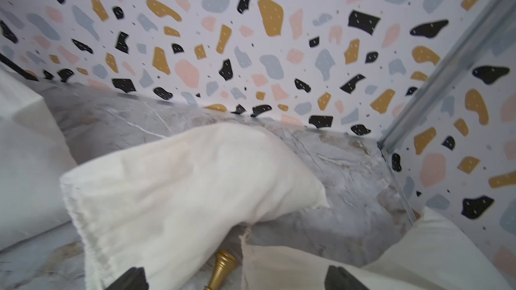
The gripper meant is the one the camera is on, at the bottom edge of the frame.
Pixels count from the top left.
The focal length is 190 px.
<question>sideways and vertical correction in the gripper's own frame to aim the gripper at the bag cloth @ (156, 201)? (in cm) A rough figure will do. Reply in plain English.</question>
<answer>Go 10 centimeters left and 5 centimeters down.</answer>
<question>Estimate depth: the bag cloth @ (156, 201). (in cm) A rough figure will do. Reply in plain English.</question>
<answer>Roughly 22 centimeters from the viewpoint.</answer>
